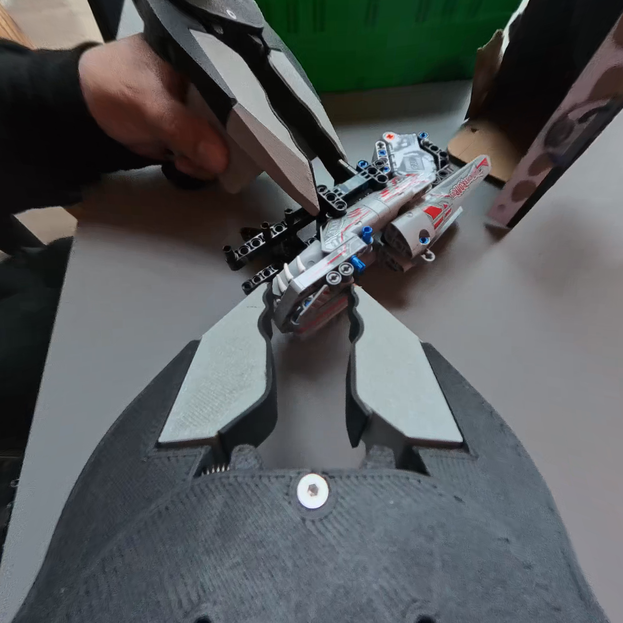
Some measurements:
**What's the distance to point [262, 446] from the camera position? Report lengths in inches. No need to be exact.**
6 in

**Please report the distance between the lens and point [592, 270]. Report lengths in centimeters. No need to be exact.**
19 cm

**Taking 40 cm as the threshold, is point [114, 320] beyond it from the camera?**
No

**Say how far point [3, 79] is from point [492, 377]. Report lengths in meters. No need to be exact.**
0.37 m

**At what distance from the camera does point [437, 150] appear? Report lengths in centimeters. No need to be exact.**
18 cm

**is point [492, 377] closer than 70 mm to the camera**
No

